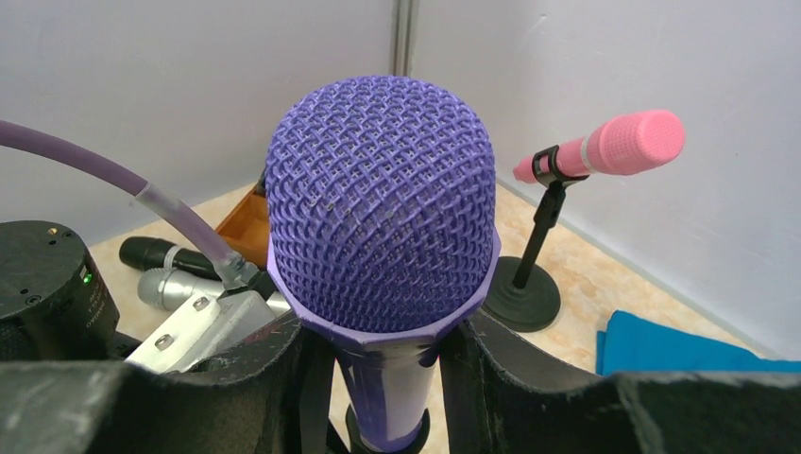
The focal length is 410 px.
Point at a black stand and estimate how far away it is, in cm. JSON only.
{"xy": [524, 300], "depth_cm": 48.7}
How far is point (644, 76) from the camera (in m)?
0.498
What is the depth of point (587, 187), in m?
0.619
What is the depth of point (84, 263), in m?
0.172
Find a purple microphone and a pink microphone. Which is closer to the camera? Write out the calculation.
Purple microphone: at (379, 177), depth ≈ 7.7 cm
Pink microphone: at (635, 144), depth ≈ 27.8 cm
Depths: 7.7 < 27.8
Closer to the camera: purple microphone
